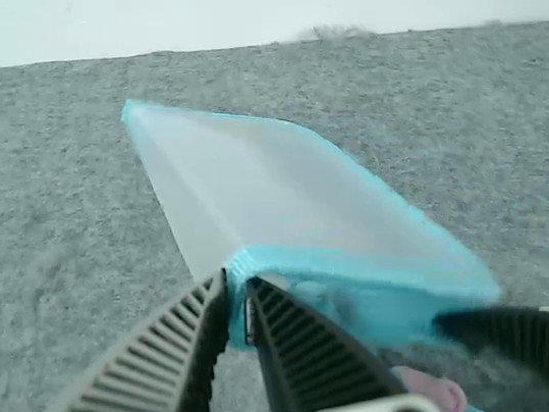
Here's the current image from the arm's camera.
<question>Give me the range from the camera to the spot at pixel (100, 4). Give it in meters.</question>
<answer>Close to 0.398 m.</answer>
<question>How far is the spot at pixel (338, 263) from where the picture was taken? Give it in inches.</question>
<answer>About 5.6 in.</answer>
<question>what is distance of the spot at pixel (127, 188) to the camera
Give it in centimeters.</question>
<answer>Maybe 31.5 cm.</answer>
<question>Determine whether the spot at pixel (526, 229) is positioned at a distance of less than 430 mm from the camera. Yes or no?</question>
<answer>yes</answer>
